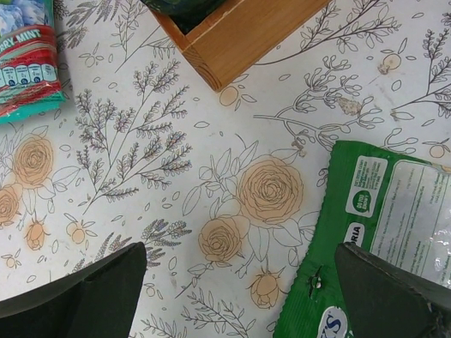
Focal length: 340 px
the packet at 11,79 left-right relation to gripper: left
